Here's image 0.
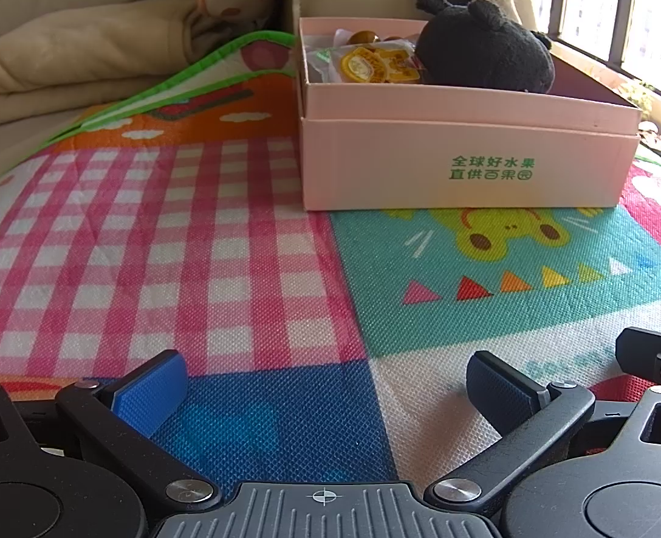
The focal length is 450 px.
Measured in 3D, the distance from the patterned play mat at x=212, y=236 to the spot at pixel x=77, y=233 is 7.6 centimetres.
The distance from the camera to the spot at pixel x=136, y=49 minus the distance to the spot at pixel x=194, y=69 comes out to 11.4 centimetres.
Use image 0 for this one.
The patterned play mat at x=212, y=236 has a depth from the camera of 21.9 centimetres.
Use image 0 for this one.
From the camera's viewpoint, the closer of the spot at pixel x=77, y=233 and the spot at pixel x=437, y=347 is the spot at pixel x=437, y=347.
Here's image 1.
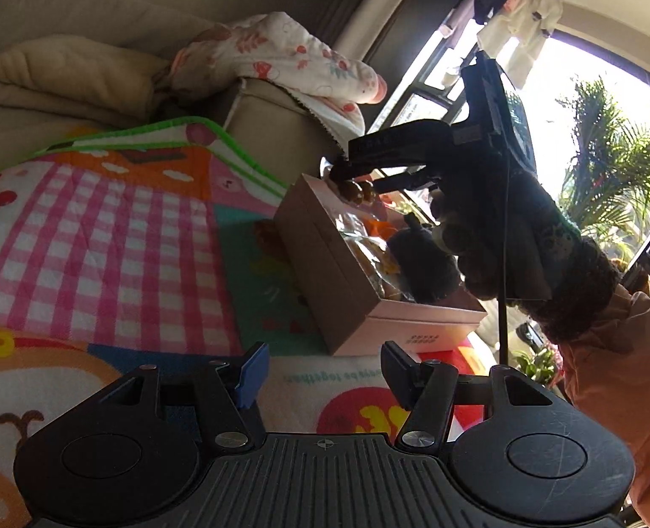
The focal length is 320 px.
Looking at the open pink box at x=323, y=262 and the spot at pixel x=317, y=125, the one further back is the spot at pixel x=317, y=125.
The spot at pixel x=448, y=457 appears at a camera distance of 5.4 centimetres.
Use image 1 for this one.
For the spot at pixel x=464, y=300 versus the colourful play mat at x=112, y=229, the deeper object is the spot at pixel x=464, y=300.
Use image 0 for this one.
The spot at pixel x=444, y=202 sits 23.7 centimetres from the camera.
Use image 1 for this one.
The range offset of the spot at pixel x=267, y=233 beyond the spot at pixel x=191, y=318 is 14.2 centimetres.
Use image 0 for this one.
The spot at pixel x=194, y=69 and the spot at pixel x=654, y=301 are 41.2 centimetres apart.
